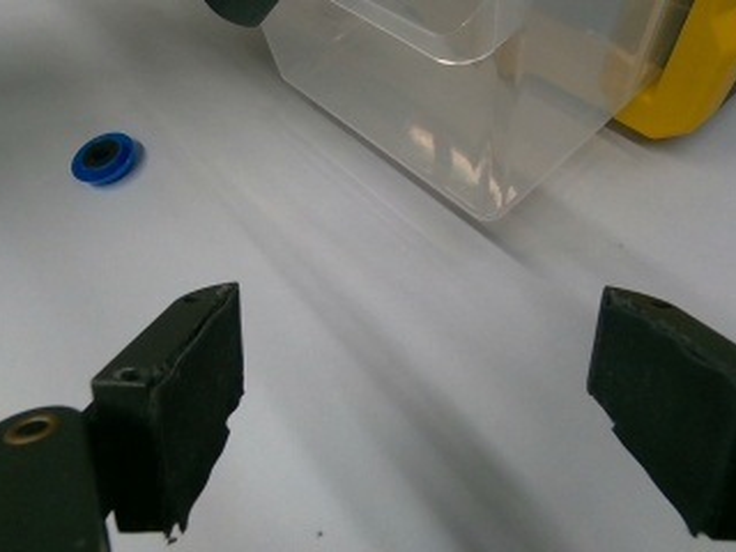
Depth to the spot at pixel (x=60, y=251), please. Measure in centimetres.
20.6 centimetres
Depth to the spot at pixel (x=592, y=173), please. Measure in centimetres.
18.5 centimetres
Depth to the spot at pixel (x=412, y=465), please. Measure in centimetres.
14.5 centimetres
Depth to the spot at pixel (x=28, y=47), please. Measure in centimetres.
28.8 centimetres
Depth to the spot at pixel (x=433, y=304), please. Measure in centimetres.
16.9 centimetres
